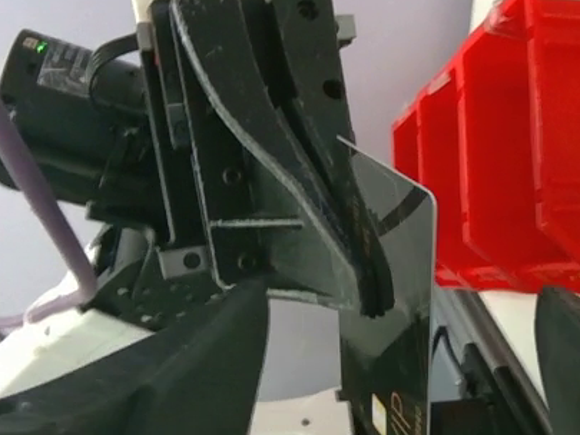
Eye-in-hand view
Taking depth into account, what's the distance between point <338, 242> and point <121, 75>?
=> 17.2 centimeters.
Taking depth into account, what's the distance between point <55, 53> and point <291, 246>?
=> 15.6 centimeters.
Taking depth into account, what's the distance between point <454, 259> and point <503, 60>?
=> 19.0 centimeters.
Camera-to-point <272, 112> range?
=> 19.9 centimeters.
